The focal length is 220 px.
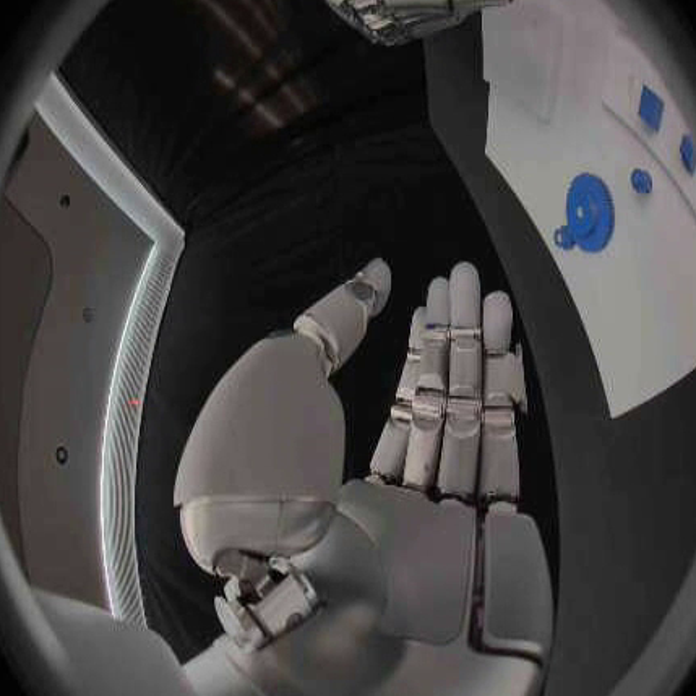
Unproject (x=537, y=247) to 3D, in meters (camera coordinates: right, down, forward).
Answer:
(0.267, -0.117, 0.231)

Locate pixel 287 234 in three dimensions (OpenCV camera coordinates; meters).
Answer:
(-0.278, -0.418, 0.954)

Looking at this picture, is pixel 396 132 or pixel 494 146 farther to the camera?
pixel 396 132

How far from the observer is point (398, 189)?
2.728ft

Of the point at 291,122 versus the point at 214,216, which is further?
the point at 214,216

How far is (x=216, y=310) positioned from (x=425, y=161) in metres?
1.130

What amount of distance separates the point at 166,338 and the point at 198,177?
88.0 centimetres

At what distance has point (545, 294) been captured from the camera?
237 mm

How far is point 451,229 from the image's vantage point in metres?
0.696

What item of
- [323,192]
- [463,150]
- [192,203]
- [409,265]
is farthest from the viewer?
[192,203]

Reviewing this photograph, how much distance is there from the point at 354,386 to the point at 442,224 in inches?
21.90

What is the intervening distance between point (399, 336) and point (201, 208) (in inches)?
63.66

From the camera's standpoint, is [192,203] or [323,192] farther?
[192,203]

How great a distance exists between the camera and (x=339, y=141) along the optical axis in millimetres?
1057

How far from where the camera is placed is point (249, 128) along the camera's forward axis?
0.977 meters

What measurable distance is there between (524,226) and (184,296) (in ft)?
5.116

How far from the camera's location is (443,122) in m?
0.446

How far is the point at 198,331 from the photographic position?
0.977 meters

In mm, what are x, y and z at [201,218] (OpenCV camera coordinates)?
(-1112, -791, 1375)

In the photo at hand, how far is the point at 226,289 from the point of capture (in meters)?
0.990

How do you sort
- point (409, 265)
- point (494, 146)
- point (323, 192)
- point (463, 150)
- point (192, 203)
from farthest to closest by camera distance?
point (192, 203), point (323, 192), point (409, 265), point (463, 150), point (494, 146)

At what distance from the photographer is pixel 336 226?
86.7 centimetres

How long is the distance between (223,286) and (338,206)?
643 mm
